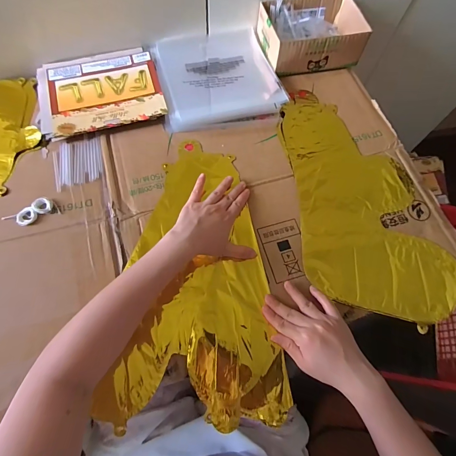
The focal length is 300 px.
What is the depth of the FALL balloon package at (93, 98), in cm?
53.0
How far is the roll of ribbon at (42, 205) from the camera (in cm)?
45.4
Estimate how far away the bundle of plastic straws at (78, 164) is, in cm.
49.1
